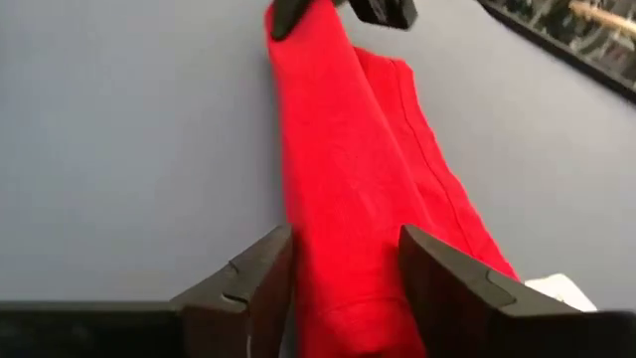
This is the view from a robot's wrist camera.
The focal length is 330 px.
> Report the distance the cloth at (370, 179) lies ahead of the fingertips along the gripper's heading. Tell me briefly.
I'd say 0.8 inches.
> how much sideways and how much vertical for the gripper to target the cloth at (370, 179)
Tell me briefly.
0.4 inches right and 0.5 inches up, then it's aligned.
